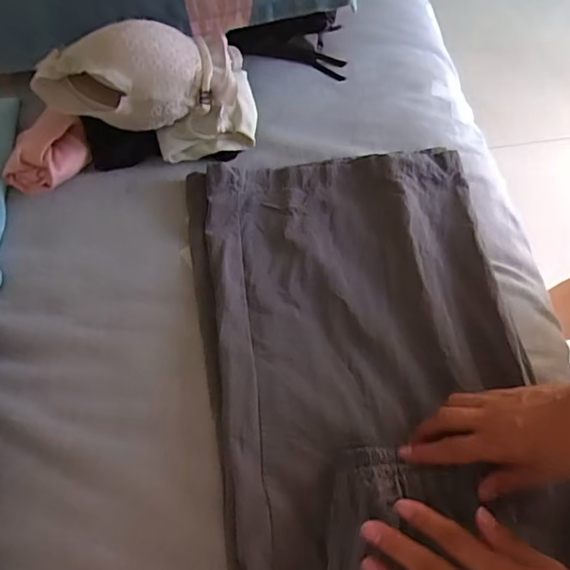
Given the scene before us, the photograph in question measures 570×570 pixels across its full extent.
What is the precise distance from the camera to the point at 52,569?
392 mm

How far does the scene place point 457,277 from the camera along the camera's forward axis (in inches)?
19.52

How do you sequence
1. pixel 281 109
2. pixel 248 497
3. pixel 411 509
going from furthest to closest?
pixel 281 109 → pixel 248 497 → pixel 411 509

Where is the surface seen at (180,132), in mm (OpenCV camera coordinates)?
(-108, -158, 512)

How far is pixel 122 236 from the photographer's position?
1.646 feet

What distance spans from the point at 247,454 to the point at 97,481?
12.8 cm

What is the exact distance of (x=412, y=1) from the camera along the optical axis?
2.174 ft

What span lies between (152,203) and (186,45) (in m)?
0.156

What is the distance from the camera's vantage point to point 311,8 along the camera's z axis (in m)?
0.486

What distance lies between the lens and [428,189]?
523 millimetres

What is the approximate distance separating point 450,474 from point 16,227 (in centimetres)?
46.0

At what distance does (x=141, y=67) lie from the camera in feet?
1.448

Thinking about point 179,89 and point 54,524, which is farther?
point 179,89

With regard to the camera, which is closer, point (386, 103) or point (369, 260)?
point (369, 260)

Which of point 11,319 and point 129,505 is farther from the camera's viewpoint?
point 11,319

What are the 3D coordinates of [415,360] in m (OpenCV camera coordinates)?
(0.123, 0.071, 0.469)

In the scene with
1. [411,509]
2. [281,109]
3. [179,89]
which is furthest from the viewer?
[281,109]

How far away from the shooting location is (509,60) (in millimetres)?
1231

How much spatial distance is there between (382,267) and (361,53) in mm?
296

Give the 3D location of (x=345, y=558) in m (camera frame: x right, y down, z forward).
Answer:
(0.045, 0.204, 0.371)

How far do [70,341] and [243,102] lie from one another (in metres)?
0.298

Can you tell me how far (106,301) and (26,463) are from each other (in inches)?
6.05

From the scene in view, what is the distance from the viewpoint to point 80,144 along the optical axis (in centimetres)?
51.5
